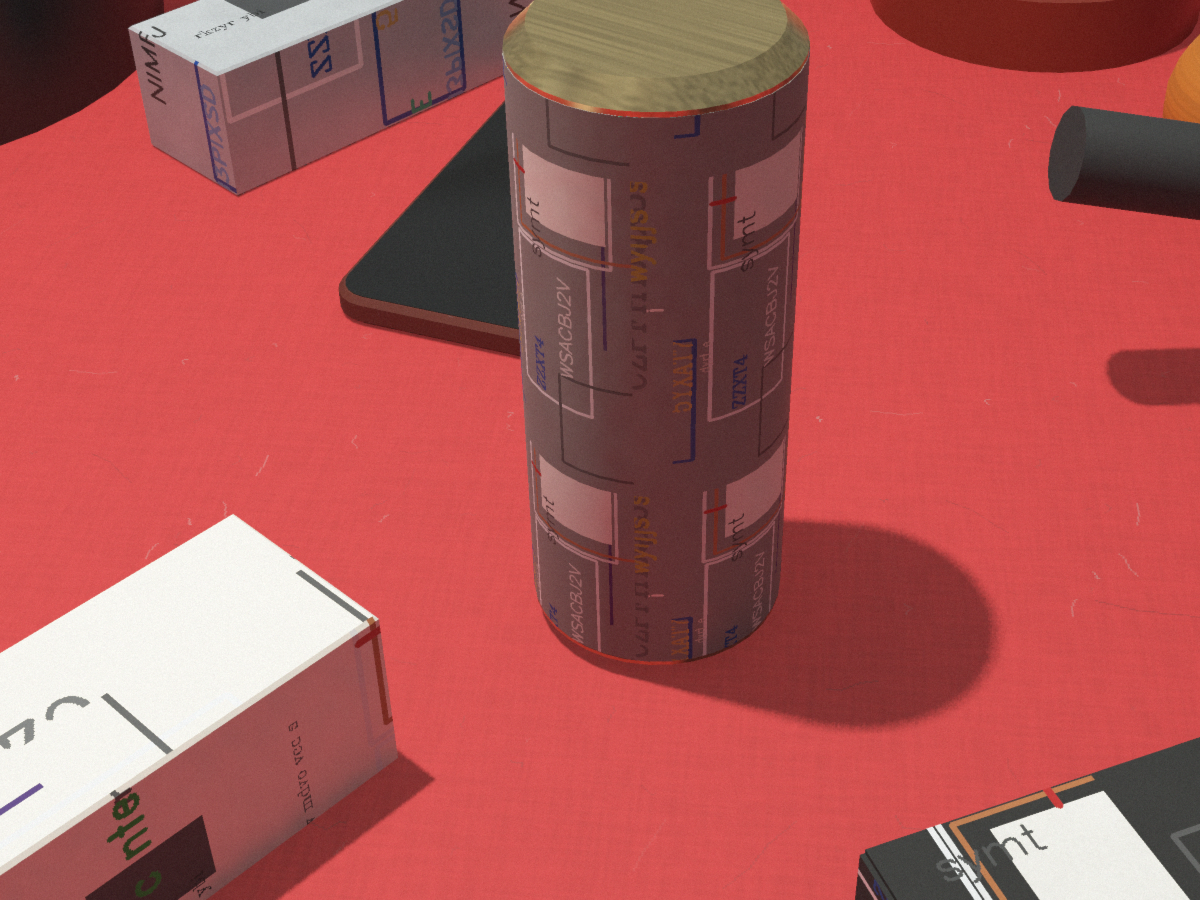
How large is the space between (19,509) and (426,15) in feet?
0.70

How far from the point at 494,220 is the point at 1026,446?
162 mm

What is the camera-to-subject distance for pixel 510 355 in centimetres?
45.8

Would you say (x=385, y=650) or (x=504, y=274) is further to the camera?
(x=504, y=274)

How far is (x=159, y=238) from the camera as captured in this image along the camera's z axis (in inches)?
19.96

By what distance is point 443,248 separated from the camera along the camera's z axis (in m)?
0.48

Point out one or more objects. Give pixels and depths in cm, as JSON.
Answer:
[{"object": "can", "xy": [656, 311], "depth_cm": 31.0}]

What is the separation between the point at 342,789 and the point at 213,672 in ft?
0.13

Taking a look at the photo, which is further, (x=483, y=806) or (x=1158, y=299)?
(x=1158, y=299)

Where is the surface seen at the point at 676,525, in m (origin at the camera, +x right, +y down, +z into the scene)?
(0.015, 0.014, 0.341)

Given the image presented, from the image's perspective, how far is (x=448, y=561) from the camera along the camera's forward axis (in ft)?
1.30

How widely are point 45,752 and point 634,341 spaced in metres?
0.12

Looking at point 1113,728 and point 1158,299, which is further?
point 1158,299

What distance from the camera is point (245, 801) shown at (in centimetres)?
32.1

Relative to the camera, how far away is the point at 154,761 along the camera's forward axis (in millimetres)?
300

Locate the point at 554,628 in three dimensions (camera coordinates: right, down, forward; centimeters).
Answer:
(-1.0, 3.8, 37.9)

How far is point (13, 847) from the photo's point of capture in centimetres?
28.6

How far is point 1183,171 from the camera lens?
396 mm
